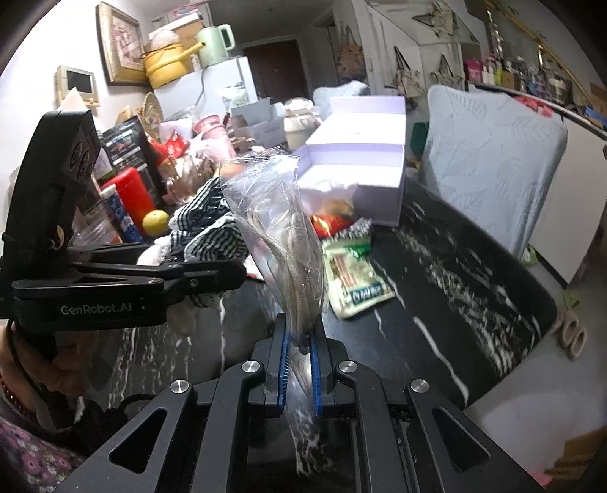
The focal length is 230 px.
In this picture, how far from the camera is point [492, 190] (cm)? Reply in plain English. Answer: In this image, the depth of point [492, 190] is roughly 39.4 cm.
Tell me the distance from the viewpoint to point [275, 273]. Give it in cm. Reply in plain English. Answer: The estimated depth of point [275, 273] from the camera is 10.4 cm.
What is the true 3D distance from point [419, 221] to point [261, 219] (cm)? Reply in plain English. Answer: In the real scene, point [419, 221] and point [261, 219] are separated by 27.2 cm, point to point.
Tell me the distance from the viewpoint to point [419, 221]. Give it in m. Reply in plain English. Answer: The camera sees point [419, 221] at a depth of 0.297 m.
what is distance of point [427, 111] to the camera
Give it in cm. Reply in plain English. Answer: In camera coordinates, point [427, 111] has a depth of 172.3 cm.
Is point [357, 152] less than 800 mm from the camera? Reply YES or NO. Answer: YES
